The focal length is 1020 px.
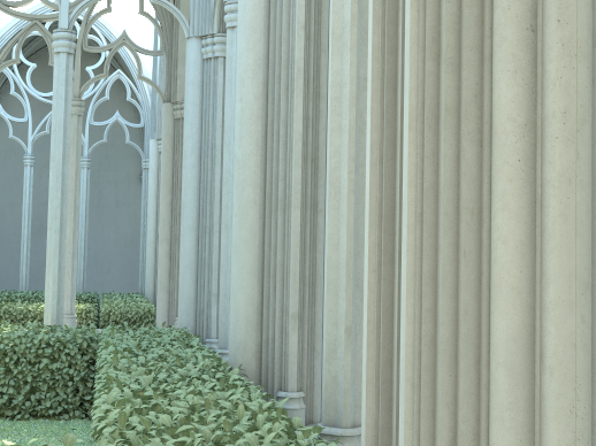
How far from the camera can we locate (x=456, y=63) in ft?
9.01

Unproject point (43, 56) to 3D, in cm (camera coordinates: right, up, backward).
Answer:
(-695, 454, -2779)

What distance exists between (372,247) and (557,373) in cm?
82

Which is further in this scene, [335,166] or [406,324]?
[335,166]

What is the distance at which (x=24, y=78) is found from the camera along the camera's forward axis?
90.8 feet

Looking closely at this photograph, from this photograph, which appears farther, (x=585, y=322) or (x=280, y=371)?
(x=280, y=371)

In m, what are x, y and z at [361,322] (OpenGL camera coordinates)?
(0.31, -0.48, -4.99)

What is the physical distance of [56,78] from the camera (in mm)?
10912

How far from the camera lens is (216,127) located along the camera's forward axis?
1091 cm

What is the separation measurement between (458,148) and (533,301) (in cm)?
45

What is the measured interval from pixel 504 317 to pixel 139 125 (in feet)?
72.2

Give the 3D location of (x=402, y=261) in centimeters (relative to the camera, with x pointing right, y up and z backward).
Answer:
(29, -11, -282)

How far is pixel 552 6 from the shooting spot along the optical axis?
8.52 feet

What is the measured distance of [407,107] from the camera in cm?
280

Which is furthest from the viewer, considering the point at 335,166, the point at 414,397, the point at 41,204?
the point at 41,204

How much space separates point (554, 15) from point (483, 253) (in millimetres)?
639

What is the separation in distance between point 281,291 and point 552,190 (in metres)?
3.89

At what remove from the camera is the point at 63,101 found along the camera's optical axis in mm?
10861

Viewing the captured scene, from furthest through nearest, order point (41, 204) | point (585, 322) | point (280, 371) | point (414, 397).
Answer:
point (41, 204) → point (280, 371) → point (414, 397) → point (585, 322)

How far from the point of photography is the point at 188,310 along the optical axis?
1097 cm

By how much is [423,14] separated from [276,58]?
12.2 ft

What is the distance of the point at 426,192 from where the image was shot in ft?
9.06

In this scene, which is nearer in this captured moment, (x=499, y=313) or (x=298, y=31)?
(x=499, y=313)
